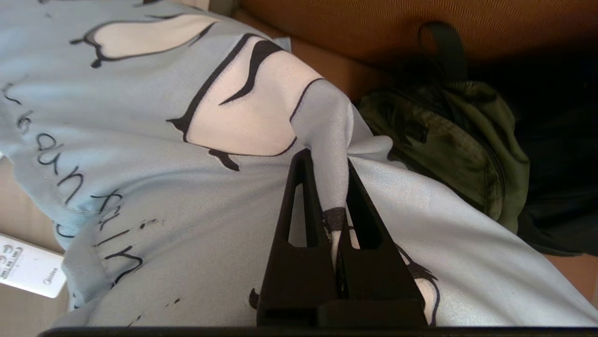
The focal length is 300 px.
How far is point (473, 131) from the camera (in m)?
0.349
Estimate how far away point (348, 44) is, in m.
0.446
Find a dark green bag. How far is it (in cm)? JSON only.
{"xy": [458, 140], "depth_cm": 35.5}
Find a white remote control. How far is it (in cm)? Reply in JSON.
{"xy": [27, 272], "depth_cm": 35.7}
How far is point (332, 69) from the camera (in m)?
0.502
